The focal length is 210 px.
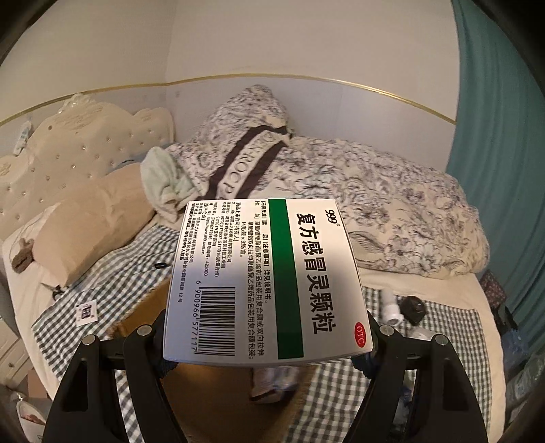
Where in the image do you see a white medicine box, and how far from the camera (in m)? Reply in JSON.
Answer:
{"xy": [266, 273], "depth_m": 0.078}

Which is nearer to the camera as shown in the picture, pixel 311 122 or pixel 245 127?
pixel 245 127

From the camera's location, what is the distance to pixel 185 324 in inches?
2.59

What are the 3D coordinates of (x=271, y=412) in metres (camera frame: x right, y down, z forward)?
(0.011, 0.278, 0.239)

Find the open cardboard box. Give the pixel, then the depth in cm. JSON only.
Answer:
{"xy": [146, 307], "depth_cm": 24.4}

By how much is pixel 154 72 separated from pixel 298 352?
1891 mm

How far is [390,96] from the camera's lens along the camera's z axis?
2.683 ft

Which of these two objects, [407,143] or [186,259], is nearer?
[186,259]

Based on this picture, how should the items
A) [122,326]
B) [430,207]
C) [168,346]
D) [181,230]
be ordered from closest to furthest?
[168,346] < [181,230] < [122,326] < [430,207]

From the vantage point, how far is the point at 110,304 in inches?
14.27

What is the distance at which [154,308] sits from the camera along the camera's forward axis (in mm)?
258

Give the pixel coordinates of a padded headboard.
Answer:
[68,160]

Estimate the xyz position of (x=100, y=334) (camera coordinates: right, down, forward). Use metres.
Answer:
(-0.335, 0.205, 0.296)

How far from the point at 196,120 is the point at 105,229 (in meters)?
1.233

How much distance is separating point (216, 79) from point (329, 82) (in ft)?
2.509

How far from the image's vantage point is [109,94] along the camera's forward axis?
875mm

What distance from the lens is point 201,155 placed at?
0.623m

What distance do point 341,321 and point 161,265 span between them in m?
0.517

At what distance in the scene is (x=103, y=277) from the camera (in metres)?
0.407

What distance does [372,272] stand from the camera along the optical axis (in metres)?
0.535
